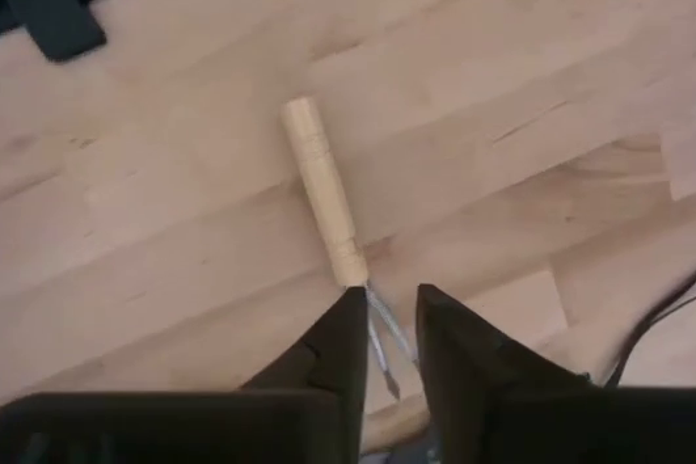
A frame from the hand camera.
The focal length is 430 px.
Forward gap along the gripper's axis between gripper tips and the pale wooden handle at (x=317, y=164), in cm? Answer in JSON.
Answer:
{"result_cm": 9.6}
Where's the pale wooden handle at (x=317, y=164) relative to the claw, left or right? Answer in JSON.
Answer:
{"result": "left"}
